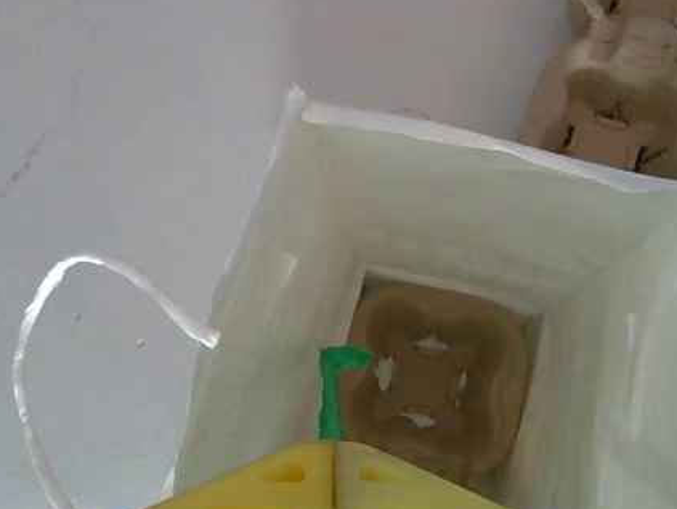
camera to the brown cup carrier at x=432, y=378 distance pls
Measure in cm.
Answer: 40.0 centimeters
What's the depth of the spot at pixel x=316, y=212 in this frame, in cm?
Answer: 22.6 centimeters
How much is the distance from the brown cup carrier at x=432, y=378 to the spot at pixel x=316, y=212, in cm?
Answer: 20.8 centimeters
In this image, which is closer: the spot at pixel x=32, y=272 or the spot at pixel x=602, y=270?
Answer: the spot at pixel x=602, y=270
i need the depth for the spot at pixel x=340, y=460
Measure in cm.
Answer: 8.3 centimeters
Compute the norm of the vector from the spot at pixel x=340, y=460 to the spot at pixel x=600, y=156. Measure in cm.
Answer: 36.4 centimeters
does the spot at pixel x=169, y=326 sit further than 27 centimeters away from the lens
Yes or no?
Answer: yes
How far from the camera would you say the spot at pixel x=600, y=156 is, in cm?
Answer: 39.6 centimeters
